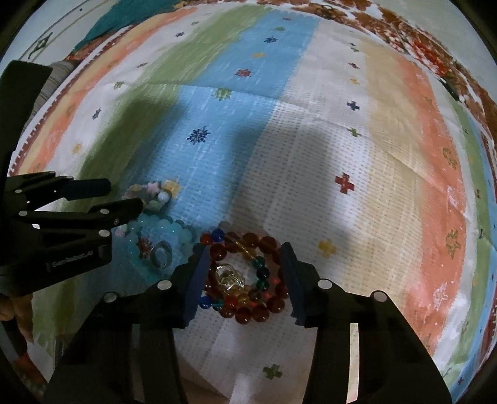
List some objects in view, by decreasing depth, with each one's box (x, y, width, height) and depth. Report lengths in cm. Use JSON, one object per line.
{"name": "multicolored bead bracelet", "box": [115, 183, 82, 95], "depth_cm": 14.6}
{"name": "silver ring", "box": [150, 241, 22, 27], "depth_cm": 14.6}
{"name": "multicolored bead bracelet", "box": [199, 228, 89, 96], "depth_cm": 13.1}

